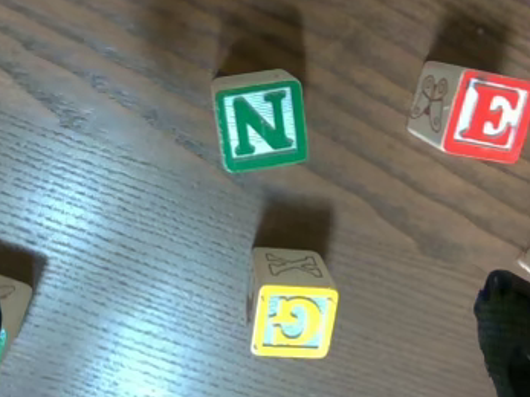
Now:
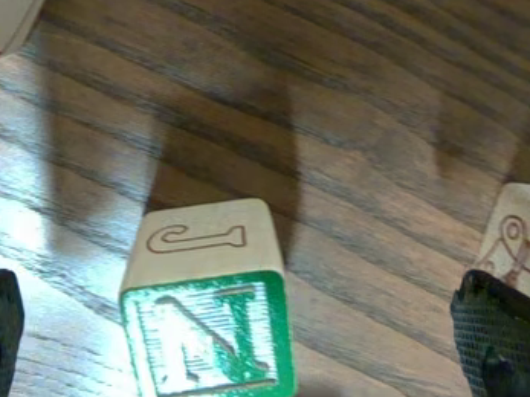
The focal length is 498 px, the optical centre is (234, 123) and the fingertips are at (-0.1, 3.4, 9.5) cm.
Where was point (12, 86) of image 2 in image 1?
[140, 1]
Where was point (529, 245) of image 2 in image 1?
[435, 86]
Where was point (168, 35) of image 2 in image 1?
out of view
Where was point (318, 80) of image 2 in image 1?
out of view
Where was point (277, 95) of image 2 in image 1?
[291, 8]
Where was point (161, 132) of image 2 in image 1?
[225, 29]
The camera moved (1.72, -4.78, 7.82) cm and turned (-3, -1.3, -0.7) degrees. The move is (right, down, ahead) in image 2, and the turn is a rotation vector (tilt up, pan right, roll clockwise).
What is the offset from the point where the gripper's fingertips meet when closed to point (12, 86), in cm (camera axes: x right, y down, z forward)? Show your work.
Same point in image 1: (140, 1)
Lens distortion: small
Without the rotation = (140, 1) rotated by (3, 1.3, 0.7) degrees = (152, -28)
Parallax in x = 152 − 12 = 140 px
Pixels from centre = 152 − 234 = -82 px
Depth = (focal length × move right − pixels from centre × move ahead) / parallax = (498 × 1.72 − (-82) × 7.82) / 140 = (856.56 − (-641.24)) / 140 = 1497.8 / 140 = 10.7 cm
Right of the camera = (x − centre x) × depth / focal length = (12 − 234) × 10.7 / 498 = -4.8 cm
Down from the camera = (y − centre y) × depth / focal length = (86 − 123) × 10.7 / 498 = -0.8 cm
From the fingertips = (right, down, depth) − fingertips = (-4.8, -0.8, 10.7) − (-0.1, 3.4, 9.5) = (-4.7, -4.2, 1.2) cm
Is that point where the fingertips would close? no
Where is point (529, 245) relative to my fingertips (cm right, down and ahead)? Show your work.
Same point in image 1: (435, 86)
Lens distortion: small
Without the rotation = (435, 86) rotated by (3, 1.3, 0.7) degrees = (450, 62)
Parallax in y = 62 − 245 = -183 px
Pixels from centre = 62 − 123 = -61 px
Depth = (focal length × move down − pixels from centre × move ahead) / parallax = (498 × (-4.78) − (-61) × 7.82) / (-183) = (-2380.44 − (-477.02)) / (-183) = -1903.42 / (-183) = 10.4 cm
Right of the camera = (x − centre x) × depth / focal length = (529 − 234) × 10.4 / 498 = 6.2 cm
Down from the camera = (y − centre y) × depth / focal length = (245 − 123) × 10.4 / 498 = 2.5 cm
From the fingertips = (right, down, depth) − fingertips = (6.2, 2.5, 10.4) − (-0.1, 3.4, 9.5) = (6.3, -0.9, 0.9) cm
Is that point where the fingertips would close? no
